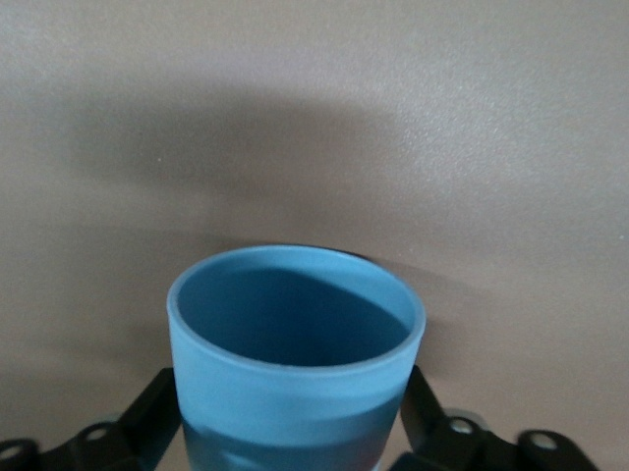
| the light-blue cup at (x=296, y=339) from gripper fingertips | 1.8 cm |
